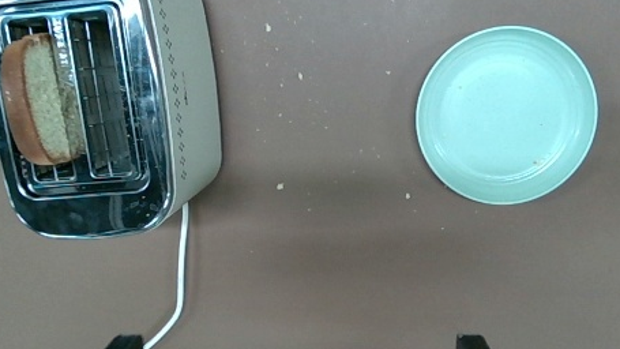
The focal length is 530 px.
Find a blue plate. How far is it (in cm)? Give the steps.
Position in the image: (508, 100)
Opposite edges: (416, 115), (597, 115)
Size in the image = 597 - 416 = 181 px
Physical size ≈ 19.8 cm
Distance from the camera = focal length · physical size / size in the image = 530 · 19.8 / 181 = 58.0 cm
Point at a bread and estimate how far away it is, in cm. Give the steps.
Position in the image: (41, 109)
Opposite edges: (27, 35), (53, 164)
Size in the image = √((53 - 27)² + (164 - 35)²) = 132 px
Physical size ≈ 10.2 cm
Distance from the camera = focal length · physical size / size in the image = 530 · 10.2 / 132 = 41.0 cm
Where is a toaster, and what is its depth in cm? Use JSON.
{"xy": [123, 21], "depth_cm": 42.7}
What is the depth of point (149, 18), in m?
0.432
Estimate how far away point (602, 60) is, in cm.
58.6
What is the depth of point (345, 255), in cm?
64.2
